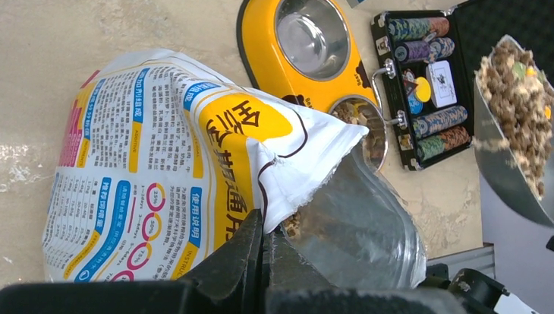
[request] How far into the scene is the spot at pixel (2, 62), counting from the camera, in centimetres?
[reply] about 33.7 cm
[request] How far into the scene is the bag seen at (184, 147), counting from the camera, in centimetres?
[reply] about 20.2 cm
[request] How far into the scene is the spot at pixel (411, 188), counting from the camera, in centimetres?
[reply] about 64.3 cm
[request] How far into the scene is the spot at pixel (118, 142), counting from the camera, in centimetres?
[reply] about 24.7 cm
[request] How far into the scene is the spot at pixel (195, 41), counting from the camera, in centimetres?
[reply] about 44.3 cm
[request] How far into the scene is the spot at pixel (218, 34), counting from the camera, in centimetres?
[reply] about 46.0 cm
